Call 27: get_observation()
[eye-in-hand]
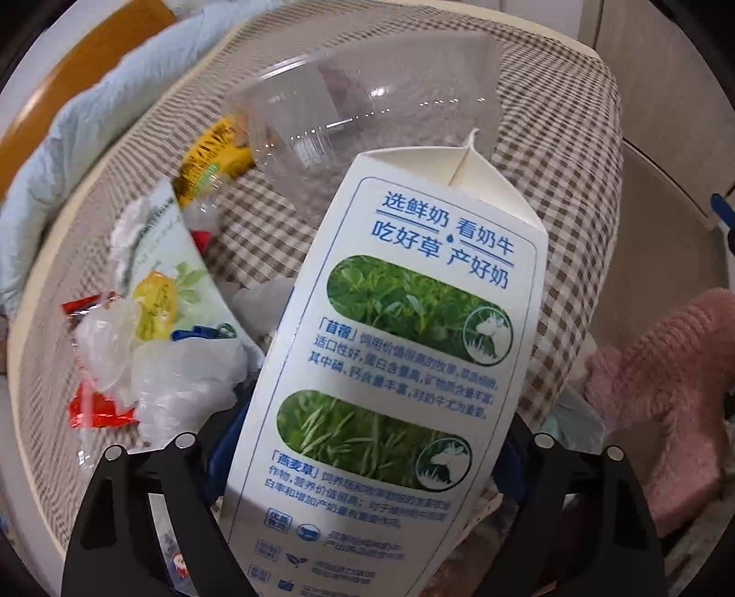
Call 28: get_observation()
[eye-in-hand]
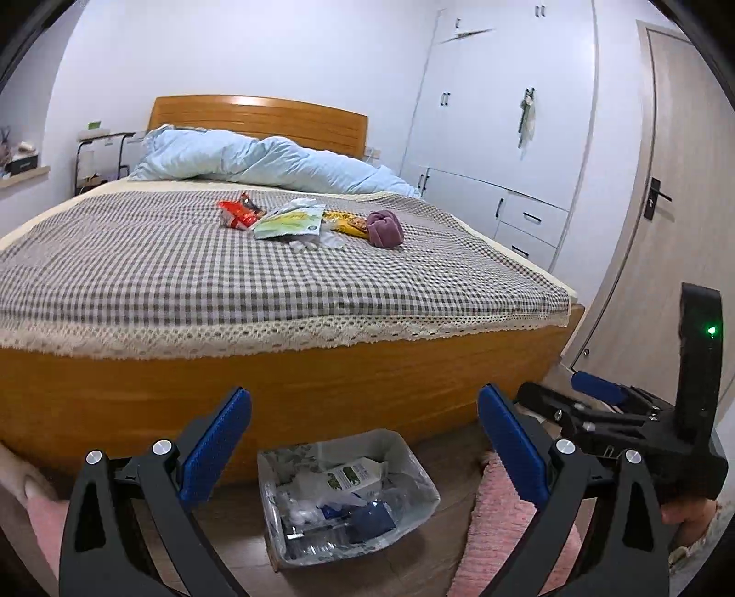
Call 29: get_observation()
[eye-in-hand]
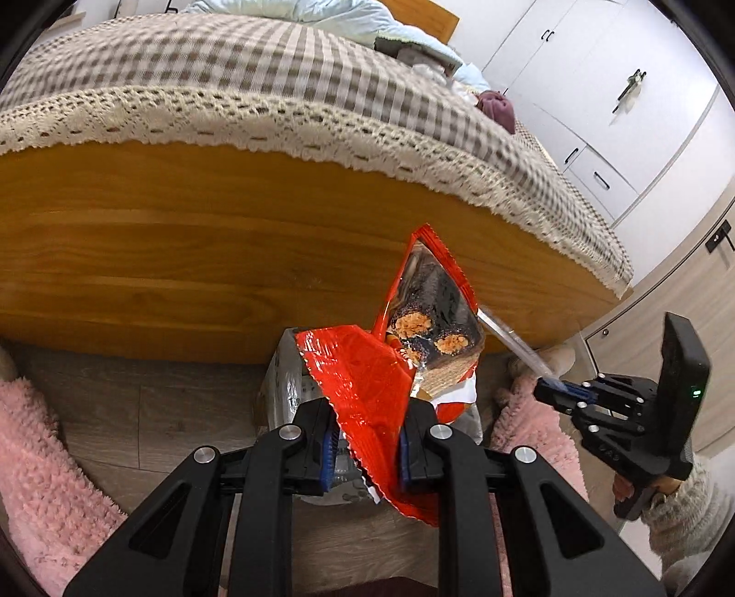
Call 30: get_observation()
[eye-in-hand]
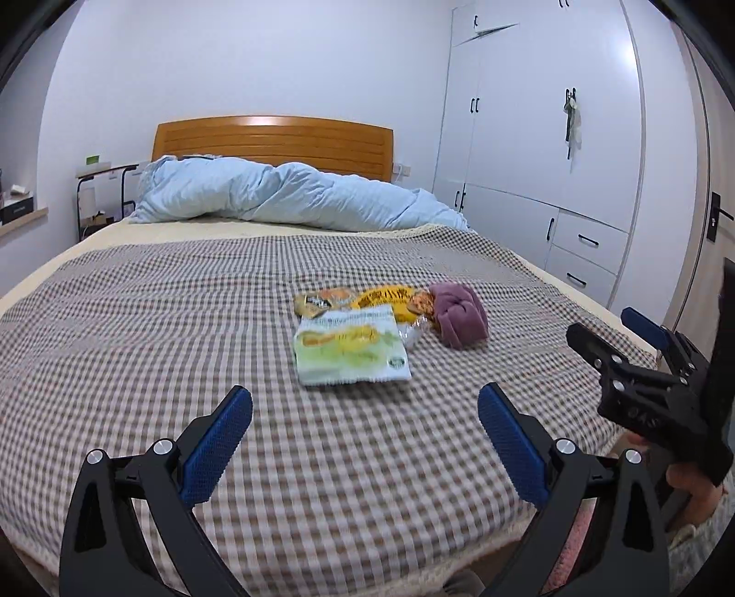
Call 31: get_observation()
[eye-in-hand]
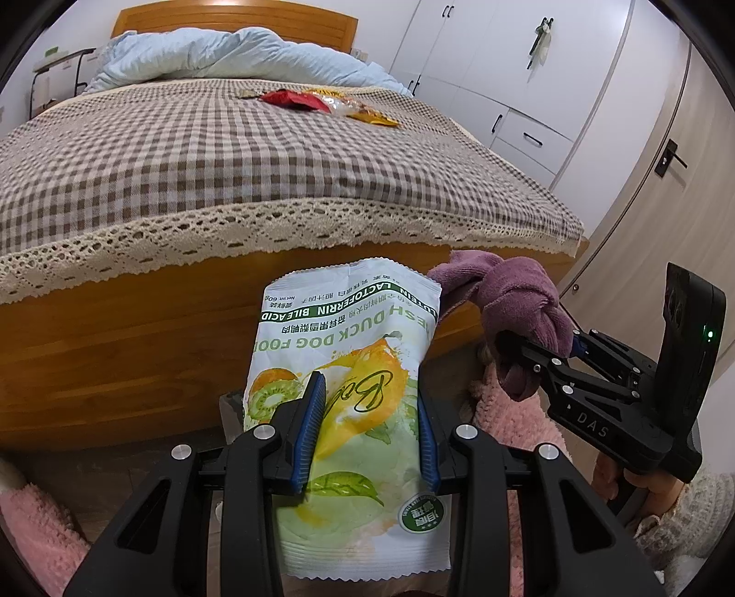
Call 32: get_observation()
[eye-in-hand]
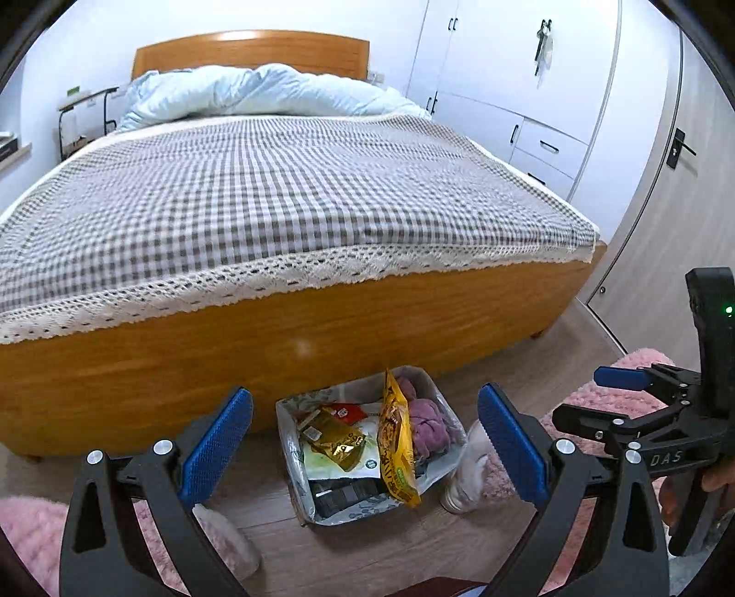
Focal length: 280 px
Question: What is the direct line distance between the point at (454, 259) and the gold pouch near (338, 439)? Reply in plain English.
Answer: 11.5 inches

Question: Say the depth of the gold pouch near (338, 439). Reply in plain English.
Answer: 14.9 inches or so.

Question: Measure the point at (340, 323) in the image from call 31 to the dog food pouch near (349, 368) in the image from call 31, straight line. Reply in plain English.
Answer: I get 1.0 inches.

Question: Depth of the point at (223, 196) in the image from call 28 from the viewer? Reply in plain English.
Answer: 30.0 inches, roughly.

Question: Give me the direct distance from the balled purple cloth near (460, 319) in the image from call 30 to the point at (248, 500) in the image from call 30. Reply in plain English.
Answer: It's about 12.9 inches.

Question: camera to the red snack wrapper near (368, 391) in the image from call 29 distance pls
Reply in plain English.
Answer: Roughly 3.3 inches from the viewpoint.

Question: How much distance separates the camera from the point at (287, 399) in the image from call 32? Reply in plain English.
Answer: Looks like 15.8 inches.

